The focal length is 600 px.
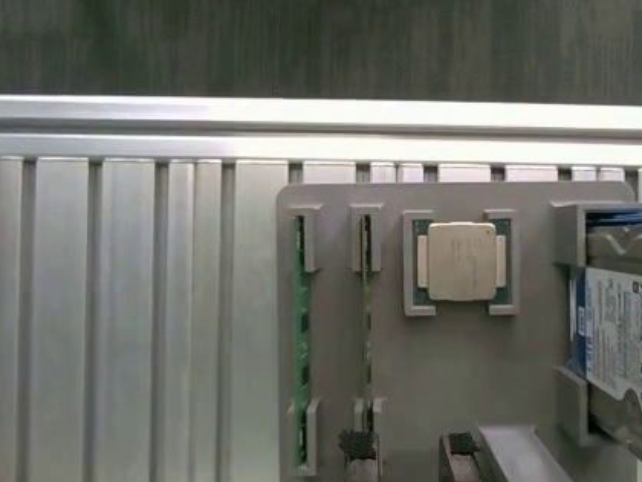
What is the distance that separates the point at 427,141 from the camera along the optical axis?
1.159 ft

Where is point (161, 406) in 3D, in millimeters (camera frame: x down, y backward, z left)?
(97, -365, 93)

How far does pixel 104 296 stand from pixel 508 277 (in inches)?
9.25

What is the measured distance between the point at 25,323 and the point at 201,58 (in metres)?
0.945

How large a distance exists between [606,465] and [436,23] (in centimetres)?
102.7

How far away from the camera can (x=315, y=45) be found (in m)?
1.204

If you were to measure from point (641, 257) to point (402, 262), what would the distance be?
0.134 m

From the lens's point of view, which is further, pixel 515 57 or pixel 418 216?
pixel 515 57

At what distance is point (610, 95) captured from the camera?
116.3cm

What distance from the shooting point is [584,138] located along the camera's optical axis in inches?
13.64

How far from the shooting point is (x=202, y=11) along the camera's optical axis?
1.221 meters

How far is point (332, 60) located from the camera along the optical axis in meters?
1.202

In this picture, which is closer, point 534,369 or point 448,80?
point 534,369

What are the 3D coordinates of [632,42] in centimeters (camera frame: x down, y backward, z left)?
(-40.7, -116.1, -63.6)

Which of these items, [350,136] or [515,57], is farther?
[515,57]

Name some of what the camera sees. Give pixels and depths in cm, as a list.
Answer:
- twin stick (298, 341): 33.1 cm
- CPU (462, 262): 32.9 cm
- grey holder (505, 371): 34.1 cm

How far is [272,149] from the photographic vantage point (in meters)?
0.360

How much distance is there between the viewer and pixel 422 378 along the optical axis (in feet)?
1.130
